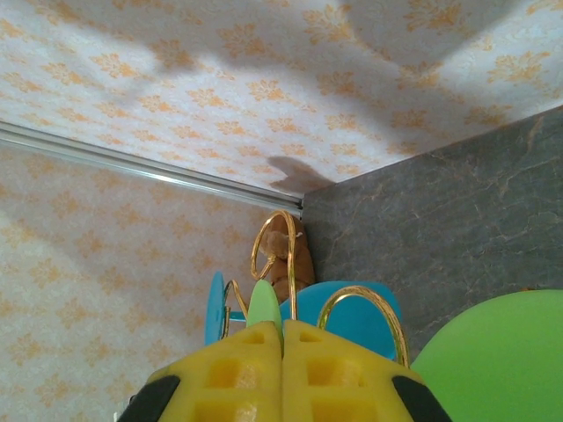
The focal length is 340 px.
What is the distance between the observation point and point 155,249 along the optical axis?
2.573ft

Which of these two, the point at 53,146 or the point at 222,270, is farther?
the point at 222,270

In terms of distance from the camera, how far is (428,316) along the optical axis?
492 mm

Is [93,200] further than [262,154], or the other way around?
[93,200]

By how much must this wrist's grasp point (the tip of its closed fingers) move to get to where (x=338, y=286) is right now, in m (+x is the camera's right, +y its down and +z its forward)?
(0.050, 0.040, 0.236)

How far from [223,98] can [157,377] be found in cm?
46.6

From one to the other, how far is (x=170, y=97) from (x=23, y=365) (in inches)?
22.90

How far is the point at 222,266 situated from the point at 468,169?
58.9 centimetres

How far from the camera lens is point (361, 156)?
61.8cm

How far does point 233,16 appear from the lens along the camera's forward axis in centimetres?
33.2

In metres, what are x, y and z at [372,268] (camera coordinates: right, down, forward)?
(0.156, 0.108, 0.614)

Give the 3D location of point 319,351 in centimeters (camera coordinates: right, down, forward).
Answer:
(0.7, 3.0, 7.3)

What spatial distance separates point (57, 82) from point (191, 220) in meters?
0.412

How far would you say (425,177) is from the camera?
55.3cm

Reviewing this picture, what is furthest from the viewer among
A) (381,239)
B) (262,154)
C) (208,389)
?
(262,154)

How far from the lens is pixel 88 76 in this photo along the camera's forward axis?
0.469 meters

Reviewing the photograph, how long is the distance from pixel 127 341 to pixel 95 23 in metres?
0.620

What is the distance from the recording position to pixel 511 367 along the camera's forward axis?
0.370 feet

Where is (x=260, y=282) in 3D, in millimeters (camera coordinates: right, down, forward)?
(-9, 26, 121)

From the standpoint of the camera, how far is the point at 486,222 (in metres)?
0.445

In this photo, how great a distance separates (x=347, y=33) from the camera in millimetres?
337

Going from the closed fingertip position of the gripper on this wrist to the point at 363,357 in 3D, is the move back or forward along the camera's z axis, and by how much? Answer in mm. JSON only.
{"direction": "back", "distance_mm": 23}

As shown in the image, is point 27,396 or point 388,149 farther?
point 27,396

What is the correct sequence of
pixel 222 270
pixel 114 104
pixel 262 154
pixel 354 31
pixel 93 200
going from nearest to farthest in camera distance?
1. pixel 354 31
2. pixel 114 104
3. pixel 262 154
4. pixel 93 200
5. pixel 222 270

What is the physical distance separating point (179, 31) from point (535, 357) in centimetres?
39.6

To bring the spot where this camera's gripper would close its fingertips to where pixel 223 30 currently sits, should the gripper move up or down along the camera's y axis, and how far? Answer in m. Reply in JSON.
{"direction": "up", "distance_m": 0.219}

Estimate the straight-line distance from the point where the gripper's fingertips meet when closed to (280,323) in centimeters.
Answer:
0.4
